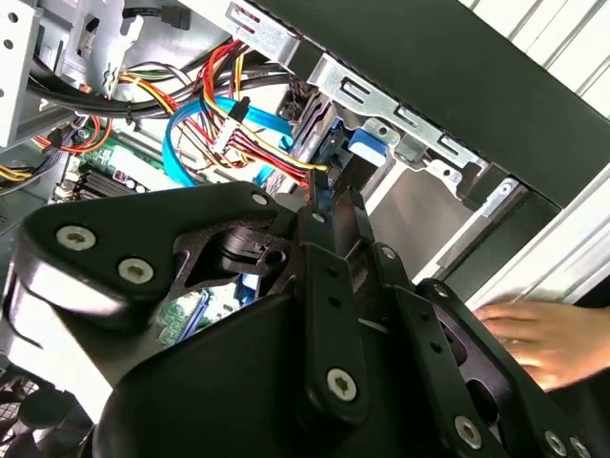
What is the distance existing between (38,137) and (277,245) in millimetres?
247

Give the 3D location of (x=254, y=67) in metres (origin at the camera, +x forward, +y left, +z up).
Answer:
(0.227, 0.030, 0.097)

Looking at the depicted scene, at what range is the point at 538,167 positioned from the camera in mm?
152

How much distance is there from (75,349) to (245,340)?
1.17 inches

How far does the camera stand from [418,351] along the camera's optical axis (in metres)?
0.082

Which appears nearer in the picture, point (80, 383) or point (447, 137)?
point (80, 383)

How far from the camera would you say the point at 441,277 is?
182 mm

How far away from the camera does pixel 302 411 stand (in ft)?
0.205

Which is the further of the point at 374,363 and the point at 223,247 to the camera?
the point at 223,247

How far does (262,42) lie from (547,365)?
410 millimetres

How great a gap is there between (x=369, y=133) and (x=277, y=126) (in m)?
0.066

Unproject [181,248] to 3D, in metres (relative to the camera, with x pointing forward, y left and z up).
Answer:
(0.087, 0.028, -0.005)

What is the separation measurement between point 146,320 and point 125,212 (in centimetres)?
2.5

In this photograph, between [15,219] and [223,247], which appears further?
[15,219]

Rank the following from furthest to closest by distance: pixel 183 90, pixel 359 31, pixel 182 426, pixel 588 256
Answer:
pixel 588 256
pixel 183 90
pixel 359 31
pixel 182 426

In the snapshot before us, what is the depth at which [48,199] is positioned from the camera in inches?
13.56

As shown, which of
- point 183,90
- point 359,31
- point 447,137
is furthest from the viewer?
point 183,90

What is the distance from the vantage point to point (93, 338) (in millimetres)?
67

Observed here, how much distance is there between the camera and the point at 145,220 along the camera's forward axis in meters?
0.081

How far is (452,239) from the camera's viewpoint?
17.7 centimetres

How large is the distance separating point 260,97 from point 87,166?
0.157 m

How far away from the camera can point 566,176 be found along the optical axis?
0.154 metres

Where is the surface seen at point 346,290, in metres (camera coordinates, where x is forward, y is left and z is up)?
(0.090, -0.010, -0.015)
